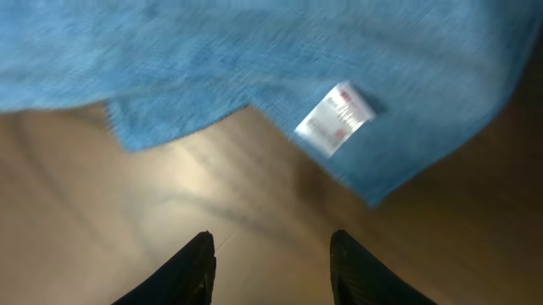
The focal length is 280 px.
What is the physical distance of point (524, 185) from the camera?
116 millimetres

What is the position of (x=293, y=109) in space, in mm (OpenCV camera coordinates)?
(12, -19, 129)

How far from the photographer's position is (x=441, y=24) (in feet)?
0.365

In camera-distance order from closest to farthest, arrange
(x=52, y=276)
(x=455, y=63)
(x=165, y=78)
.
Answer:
(x=455, y=63) < (x=165, y=78) < (x=52, y=276)

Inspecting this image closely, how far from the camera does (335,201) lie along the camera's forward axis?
13.3 cm

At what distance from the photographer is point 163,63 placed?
5.38 inches

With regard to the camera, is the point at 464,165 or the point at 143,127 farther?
the point at 143,127

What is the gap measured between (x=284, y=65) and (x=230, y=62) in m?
0.026

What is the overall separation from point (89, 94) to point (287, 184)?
117 millimetres

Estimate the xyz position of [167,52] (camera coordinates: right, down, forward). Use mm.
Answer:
(-50, -49, 135)

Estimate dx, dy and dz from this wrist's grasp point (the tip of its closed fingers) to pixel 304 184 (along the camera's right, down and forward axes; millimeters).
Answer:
(17, -19, 39)

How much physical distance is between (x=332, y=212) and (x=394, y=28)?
0.284 feet

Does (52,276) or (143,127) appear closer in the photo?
(143,127)

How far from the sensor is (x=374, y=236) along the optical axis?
0.132 meters

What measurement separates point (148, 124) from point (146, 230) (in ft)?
0.199

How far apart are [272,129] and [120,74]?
8.4cm

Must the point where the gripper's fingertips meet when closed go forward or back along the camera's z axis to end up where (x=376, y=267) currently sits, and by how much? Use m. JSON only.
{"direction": "back", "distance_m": 0.026}

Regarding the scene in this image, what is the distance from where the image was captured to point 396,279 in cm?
6.3

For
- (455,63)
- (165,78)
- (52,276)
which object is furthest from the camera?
(52,276)

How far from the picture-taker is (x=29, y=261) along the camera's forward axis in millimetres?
176

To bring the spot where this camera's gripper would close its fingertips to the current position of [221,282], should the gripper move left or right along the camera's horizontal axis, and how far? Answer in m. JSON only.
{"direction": "left", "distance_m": 0.026}

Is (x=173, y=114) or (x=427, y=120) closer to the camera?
(x=427, y=120)

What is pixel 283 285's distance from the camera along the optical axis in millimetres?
145

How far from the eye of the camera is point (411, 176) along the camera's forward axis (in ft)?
0.405

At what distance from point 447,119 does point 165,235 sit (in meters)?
0.152

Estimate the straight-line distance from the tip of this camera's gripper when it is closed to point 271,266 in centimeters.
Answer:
5.6

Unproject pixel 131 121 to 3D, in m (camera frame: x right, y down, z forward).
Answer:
(-0.073, -0.016, 0.145)
